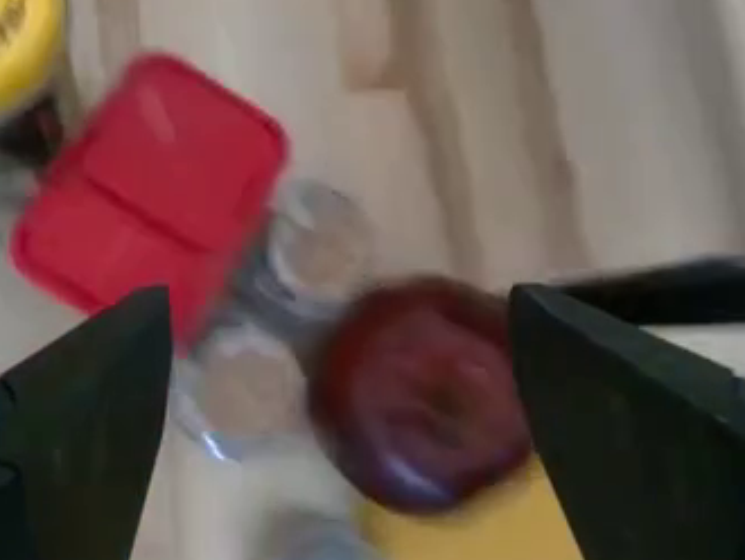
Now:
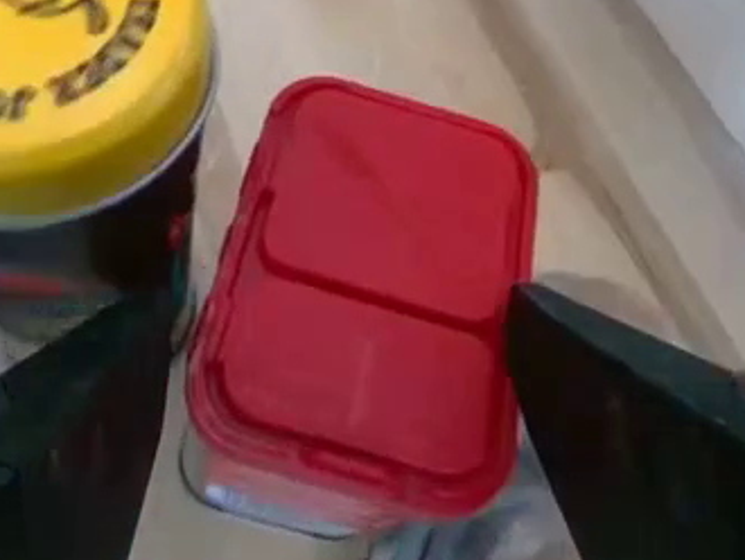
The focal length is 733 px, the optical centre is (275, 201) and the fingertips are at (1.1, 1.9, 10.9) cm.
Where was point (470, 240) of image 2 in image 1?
[217, 192]
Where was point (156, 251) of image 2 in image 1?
[32, 135]
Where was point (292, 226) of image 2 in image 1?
[104, 158]
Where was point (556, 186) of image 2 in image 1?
[388, 104]
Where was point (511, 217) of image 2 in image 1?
[250, 182]
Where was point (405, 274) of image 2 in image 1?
[168, 204]
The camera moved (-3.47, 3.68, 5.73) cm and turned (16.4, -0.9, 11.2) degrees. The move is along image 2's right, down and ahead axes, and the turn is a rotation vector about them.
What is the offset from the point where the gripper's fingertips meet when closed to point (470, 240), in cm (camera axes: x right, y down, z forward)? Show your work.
Same point in image 1: (217, 192)
Lens distortion: small
With the camera's turn undone = (217, 192) rotated by (-16.4, 0.9, -11.2) degrees = (247, 417)
Shift in x = 247 - 470 = -223 px
Pixels from centre = 247 - 275 = -28 px
Depth = (focal length * move right - pixels from centre * move ahead) / shift = (733 * (-3.47) - (-28) * 5.73) / (-223) = (-2543.51 - (-160.44)) / (-223) = -2383.07 / (-223) = 10.7 cm
Right of the camera = (x - centre x) * depth / focal length = (470 - 275) * 10.7 / 733 = 2.8 cm
Down from the camera = (y - centre y) * depth / focal length = (240 - 201) * 10.7 / 733 = 0.6 cm
From the fingertips = (right, down, depth) - fingertips = (2.8, 0.6, 10.7) - (1.1, 1.9, 10.9) = (1.7, -1.3, -0.2) cm
Would the fingertips close on that exact spot? maybe
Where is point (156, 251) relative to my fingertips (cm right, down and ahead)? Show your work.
Same point in image 1: (32, 135)
Lens distortion: small
With the camera's turn undone = (32, 135) rotated by (-16.4, 0.9, -11.2) degrees = (51, 394)
Shift in y = 394 - 251 = 143 px
Pixels from centre = 394 - 201 = 193 px
Depth = (focal length * move down - pixels from centre * move ahead) / shift = (733 * 3.68 - 193 * 5.73) / 143 = (2697.44 - 1105.89) / 143 = 1591.55 / 143 = 11.1 cm
Right of the camera = (x - centre x) * depth / focal length = (156 - 275) * 11.1 / 733 = -1.8 cm
Down from the camera = (y - centre y) * depth / focal length = (251 - 201) * 11.1 / 733 = 0.8 cm
From the fingertips = (right, down, depth) - fingertips = (-1.8, 0.8, 11.1) - (1.1, 1.9, 10.9) = (-2.9, -1.1, 0.2) cm
Would the fingertips close on that exact spot? maybe
